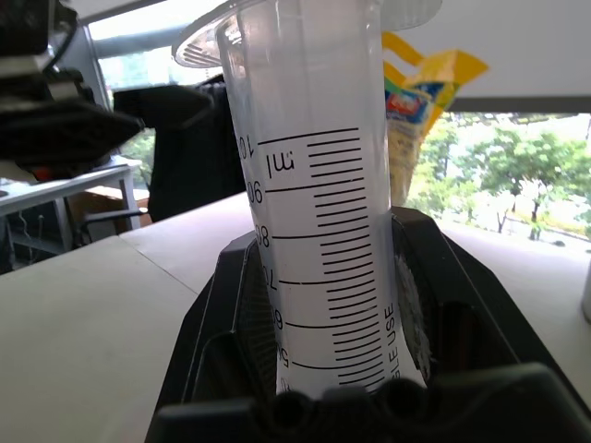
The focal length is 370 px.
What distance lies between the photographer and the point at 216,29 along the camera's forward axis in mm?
83

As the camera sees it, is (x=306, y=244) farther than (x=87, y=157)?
No

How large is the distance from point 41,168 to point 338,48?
0.599 feet

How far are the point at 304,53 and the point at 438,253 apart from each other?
4.8 centimetres

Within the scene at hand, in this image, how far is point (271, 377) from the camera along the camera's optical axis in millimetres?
75

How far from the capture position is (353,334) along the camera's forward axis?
0.277 ft

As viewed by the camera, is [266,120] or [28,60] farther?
[28,60]

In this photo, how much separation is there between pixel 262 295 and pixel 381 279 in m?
0.03

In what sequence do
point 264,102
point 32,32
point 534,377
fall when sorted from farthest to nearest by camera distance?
point 32,32 > point 264,102 > point 534,377

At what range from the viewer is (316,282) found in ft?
0.27

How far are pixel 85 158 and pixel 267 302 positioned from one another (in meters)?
0.15

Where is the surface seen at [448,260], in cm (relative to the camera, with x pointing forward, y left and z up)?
(7.0, -3.0, -0.8)

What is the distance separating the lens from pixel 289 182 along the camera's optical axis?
0.08 m

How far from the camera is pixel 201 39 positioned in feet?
0.29

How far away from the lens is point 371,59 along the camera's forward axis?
0.08 m

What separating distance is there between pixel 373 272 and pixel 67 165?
0.18 m

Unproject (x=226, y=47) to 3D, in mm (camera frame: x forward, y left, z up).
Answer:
(81, 14, 39)

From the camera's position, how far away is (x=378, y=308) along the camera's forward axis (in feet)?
0.28

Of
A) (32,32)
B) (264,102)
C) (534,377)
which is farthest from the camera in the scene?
(32,32)

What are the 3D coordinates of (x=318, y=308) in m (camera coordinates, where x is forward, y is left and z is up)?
(0.083, -0.006, -0.020)

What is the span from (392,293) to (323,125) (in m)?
0.04

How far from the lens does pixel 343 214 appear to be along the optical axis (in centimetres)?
7.8

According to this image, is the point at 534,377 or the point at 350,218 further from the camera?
the point at 350,218
